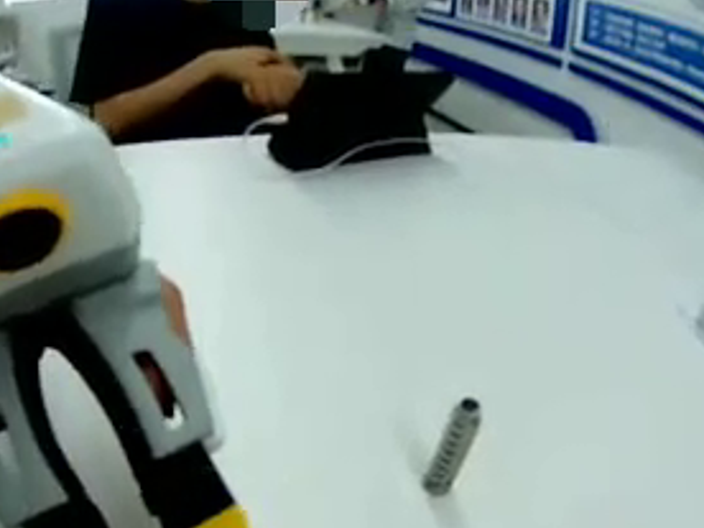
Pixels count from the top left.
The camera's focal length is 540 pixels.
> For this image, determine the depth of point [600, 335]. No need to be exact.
41 cm
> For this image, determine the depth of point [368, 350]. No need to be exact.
35 cm
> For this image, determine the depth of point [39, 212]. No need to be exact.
11 cm
